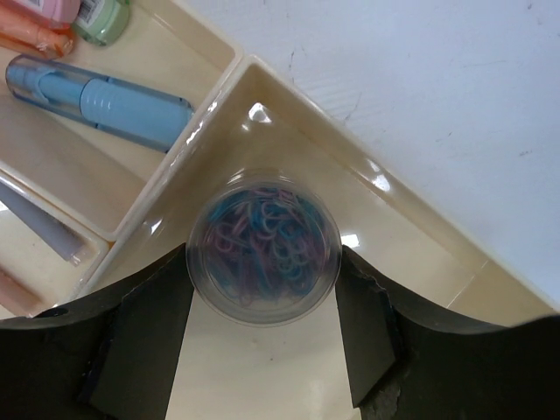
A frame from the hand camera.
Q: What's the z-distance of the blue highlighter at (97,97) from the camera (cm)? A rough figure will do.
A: 15 centimeters
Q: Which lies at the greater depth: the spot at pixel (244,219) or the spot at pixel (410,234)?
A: the spot at pixel (410,234)
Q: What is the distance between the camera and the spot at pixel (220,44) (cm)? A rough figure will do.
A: 10 centimeters
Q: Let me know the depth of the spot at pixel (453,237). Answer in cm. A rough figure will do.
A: 15 centimeters
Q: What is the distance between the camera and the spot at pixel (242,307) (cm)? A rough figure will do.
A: 14 centimeters
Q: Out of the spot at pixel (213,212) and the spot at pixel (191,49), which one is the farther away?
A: the spot at pixel (191,49)
